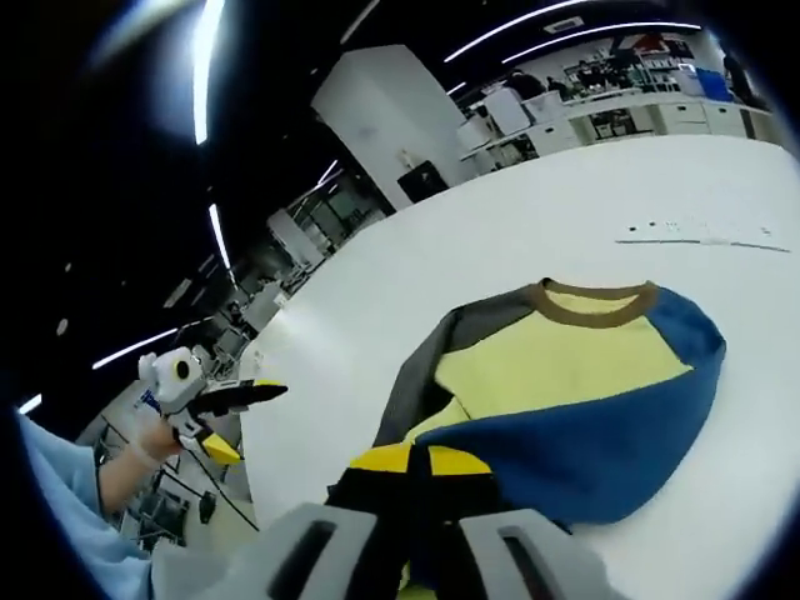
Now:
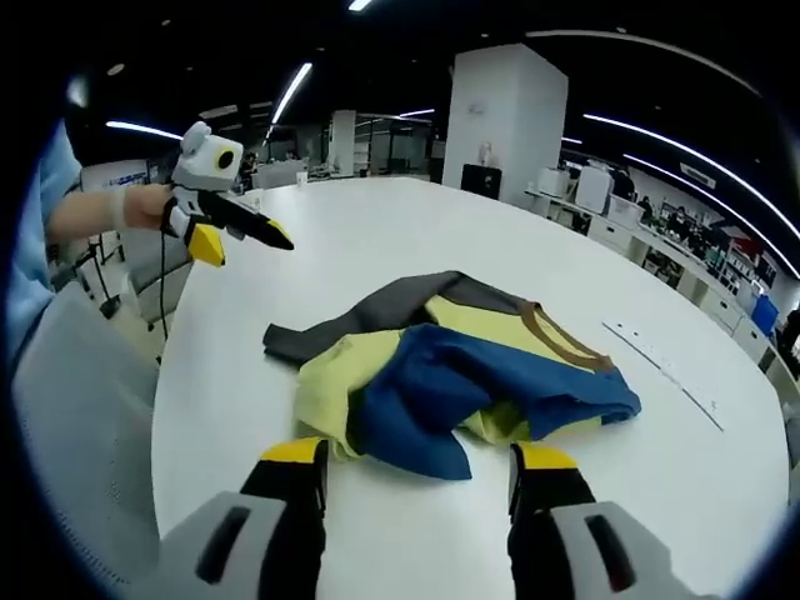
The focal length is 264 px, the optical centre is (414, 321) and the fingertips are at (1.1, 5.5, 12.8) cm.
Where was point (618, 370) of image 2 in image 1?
[666, 289]
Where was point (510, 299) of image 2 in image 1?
[516, 297]
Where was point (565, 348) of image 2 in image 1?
[601, 310]
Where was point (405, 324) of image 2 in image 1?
[418, 419]
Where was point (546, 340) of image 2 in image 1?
[577, 319]
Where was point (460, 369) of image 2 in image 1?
[492, 451]
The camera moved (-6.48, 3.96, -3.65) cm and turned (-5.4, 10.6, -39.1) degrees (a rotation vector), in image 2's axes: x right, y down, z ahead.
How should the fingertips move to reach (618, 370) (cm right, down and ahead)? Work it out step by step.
In image 1: (666, 289)
Lens distortion: too large to triangulate
Estimated depth ≈ 23.8 cm
Right of the camera ≈ 23.9 cm
Down from the camera ≈ 5.8 cm
Offset = (right, down, depth) − fingertips = (23.9, 5.8, 23.8) − (1.1, 5.5, 12.8) = (22.8, 0.3, 11.0) cm
Would the fingertips close on that exact spot? no
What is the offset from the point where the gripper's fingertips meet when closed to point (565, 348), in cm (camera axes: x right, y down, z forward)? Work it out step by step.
In image 1: (601, 310)
Lens distortion: large, but it has little effect on this depth
Corrected for the turn = (601, 310) rotated by (5.4, -10.6, 39.1) degrees = (514, 382)
Shift in x = 514 − 565 = -51 px
Pixels from centre = 514 − 414 = 100 px
Depth = (focal length × move right − pixels from centre × move ahead) / shift = (264 × (-6.48) − 100 × (-3.65)) / (-51) = (-1710.72 − (-365)) / (-51) = -1345.72 / (-51) = 26.4 cm
Right of the camera ≈ 17.2 cm
Down from the camera ≈ 3.0 cm
Offset = (right, down, depth) − fingertips = (17.2, 3.0, 26.4) − (1.1, 5.5, 12.8) = (16.1, -2.5, 13.6) cm
Would the fingertips close on that exact spot? no
